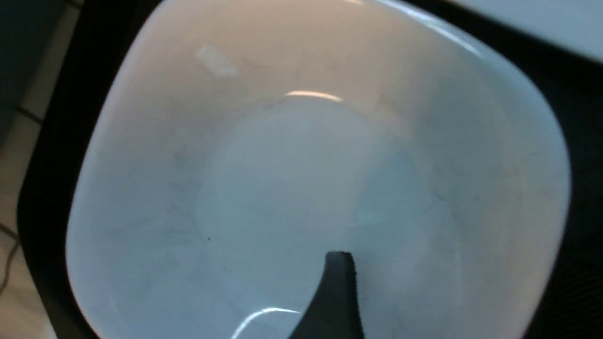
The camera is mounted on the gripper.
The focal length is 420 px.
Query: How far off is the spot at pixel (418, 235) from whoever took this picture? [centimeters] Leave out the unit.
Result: 13.0
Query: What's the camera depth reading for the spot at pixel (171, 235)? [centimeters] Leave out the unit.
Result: 14.0
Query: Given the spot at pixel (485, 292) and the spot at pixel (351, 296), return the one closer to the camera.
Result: spot at pixel (351, 296)
